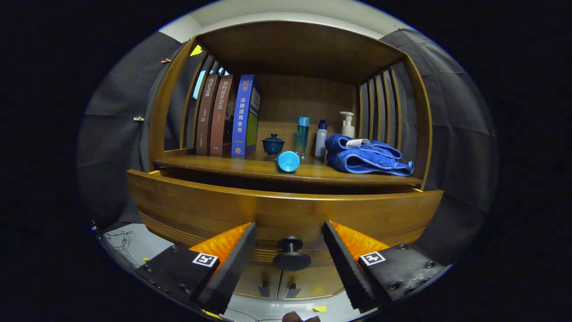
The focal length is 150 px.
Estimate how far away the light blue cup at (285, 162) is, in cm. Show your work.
Actual size: about 3.2 cm
Opposite edges: (277, 165), (299, 158)
Size in the image = sqrt((299 - 277)^2 + (165 - 158)^2) = 23 px
Distance = focal length * actual size / size in the image = 150 * 3.2 / 23 = 20.9 cm
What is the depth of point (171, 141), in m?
0.75
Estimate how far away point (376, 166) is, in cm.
23.1
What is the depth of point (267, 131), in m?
0.51
